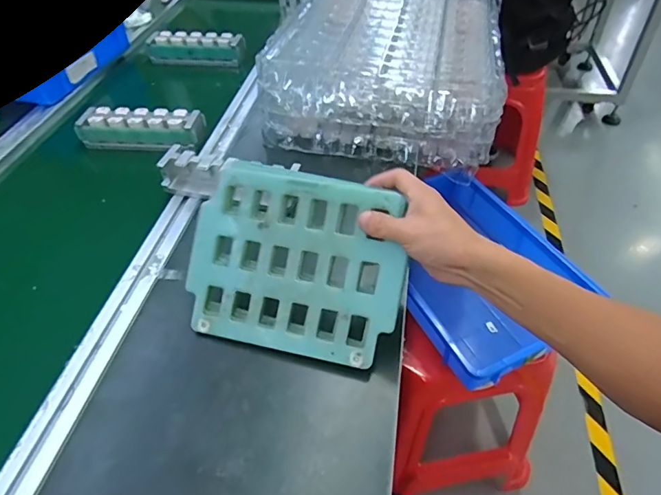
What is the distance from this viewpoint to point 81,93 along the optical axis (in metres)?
0.953

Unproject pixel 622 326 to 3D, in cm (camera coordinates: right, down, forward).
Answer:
(23.4, 6.4, 37.0)

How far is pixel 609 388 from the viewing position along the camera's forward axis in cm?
39.0

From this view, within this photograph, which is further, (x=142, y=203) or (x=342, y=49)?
(x=142, y=203)

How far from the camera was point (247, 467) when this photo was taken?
0.414 metres

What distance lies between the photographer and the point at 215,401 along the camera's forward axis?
45.7cm

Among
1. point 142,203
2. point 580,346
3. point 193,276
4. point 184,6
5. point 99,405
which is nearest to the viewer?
point 580,346

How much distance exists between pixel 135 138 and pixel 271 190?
0.398 metres

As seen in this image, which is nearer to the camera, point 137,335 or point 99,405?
point 99,405

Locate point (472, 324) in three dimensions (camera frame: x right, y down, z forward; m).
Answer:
(0.238, 0.129, 0.784)

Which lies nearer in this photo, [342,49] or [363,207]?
[363,207]

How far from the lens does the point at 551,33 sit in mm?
1334

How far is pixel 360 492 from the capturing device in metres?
0.398

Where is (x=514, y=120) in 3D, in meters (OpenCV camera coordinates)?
(0.633, -0.437, 1.616)

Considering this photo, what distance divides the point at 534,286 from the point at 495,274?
0.109 ft

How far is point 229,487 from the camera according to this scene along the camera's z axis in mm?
402

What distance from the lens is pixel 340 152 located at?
2.431 ft

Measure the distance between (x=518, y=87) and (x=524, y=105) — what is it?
76mm

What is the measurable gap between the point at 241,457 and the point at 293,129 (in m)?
0.504

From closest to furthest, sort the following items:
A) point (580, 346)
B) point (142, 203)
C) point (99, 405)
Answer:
point (580, 346) < point (99, 405) < point (142, 203)

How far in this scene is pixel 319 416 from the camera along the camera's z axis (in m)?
0.441

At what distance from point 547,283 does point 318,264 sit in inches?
8.61

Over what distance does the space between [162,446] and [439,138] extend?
52.8 centimetres
